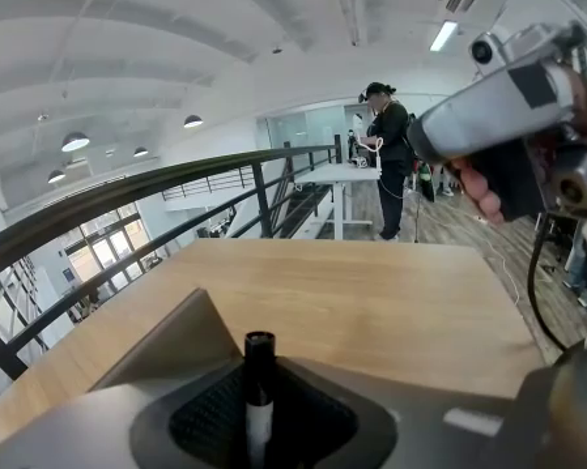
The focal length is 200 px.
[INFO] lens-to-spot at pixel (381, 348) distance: 207 mm
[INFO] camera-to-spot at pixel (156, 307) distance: 296 mm
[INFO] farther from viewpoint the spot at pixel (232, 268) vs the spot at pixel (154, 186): the spot at pixel (154, 186)
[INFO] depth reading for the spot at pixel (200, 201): 6628 mm
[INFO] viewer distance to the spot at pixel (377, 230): 2278 mm
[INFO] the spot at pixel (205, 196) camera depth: 6627 mm
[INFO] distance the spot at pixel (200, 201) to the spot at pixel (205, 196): 274 mm
